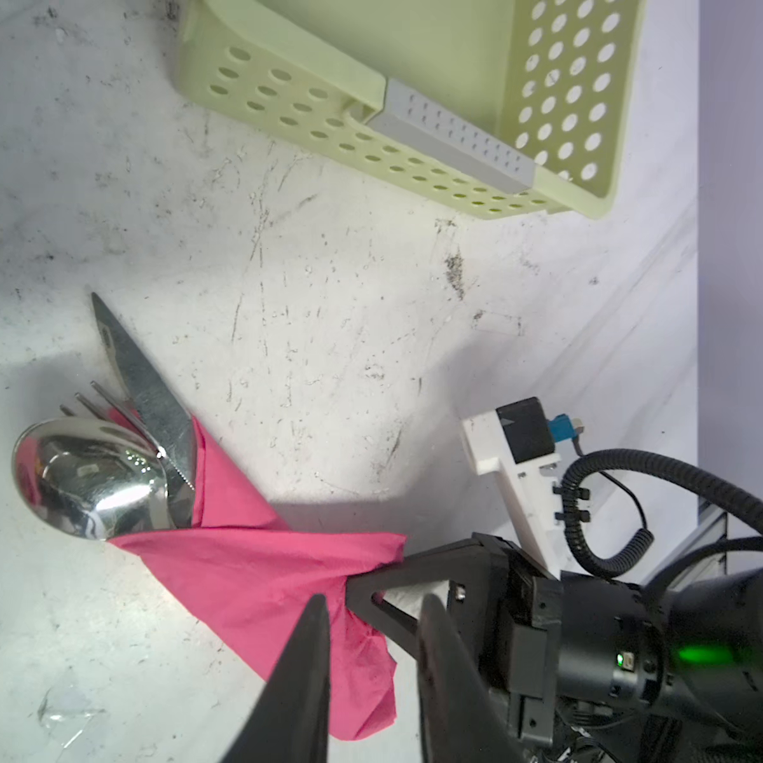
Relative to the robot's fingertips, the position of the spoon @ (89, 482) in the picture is higher.
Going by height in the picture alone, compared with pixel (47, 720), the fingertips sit higher.
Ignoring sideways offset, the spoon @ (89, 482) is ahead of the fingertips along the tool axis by 63 millimetres.
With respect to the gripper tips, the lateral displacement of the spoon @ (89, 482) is 103 millimetres left.
